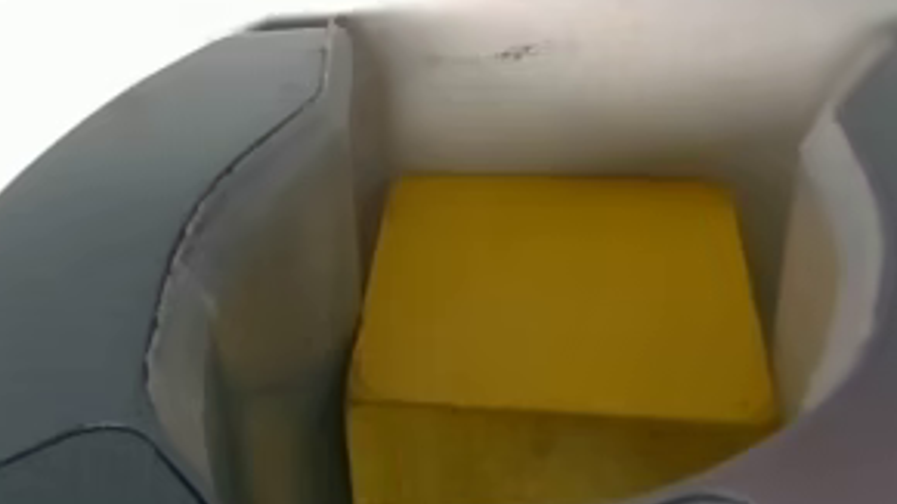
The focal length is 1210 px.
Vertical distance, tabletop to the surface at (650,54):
0.0 cm
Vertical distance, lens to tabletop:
12.4 cm
